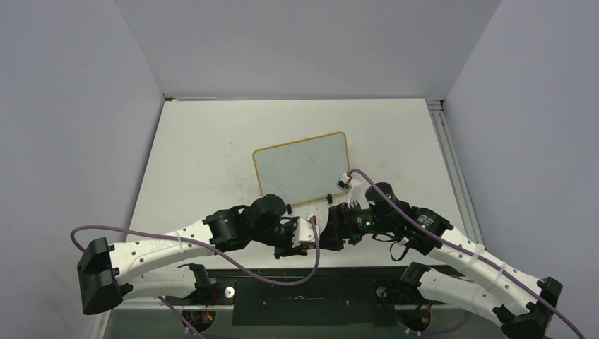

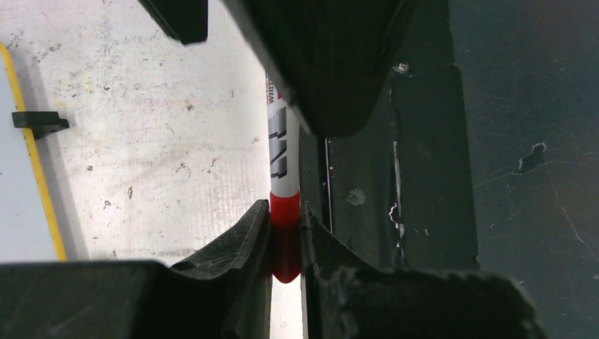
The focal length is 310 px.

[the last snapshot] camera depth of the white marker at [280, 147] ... 3.9 in.
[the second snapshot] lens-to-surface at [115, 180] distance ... 11.2 in.
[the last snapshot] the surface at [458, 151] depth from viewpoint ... 11.6 in.
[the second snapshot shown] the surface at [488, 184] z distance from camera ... 11.5 in.
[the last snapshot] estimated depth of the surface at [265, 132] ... 11.5 in.
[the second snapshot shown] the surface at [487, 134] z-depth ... 11.6 in.
